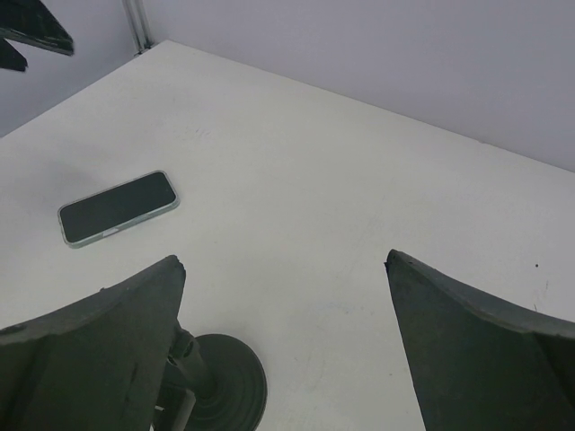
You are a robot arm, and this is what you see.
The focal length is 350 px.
- the phone left or right of hand: left
- fingertip plane to the phone: 231 mm
